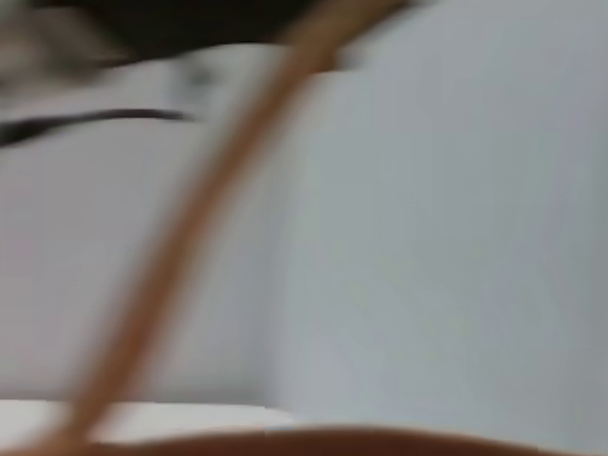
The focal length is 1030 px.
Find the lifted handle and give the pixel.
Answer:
(233, 168)

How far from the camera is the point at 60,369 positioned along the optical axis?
0.857 meters

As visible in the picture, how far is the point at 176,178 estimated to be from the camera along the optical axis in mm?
868

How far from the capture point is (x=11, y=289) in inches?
33.25

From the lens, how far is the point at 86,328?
2.820 feet

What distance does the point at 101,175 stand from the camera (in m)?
0.855

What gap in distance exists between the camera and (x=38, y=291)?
33.44 inches
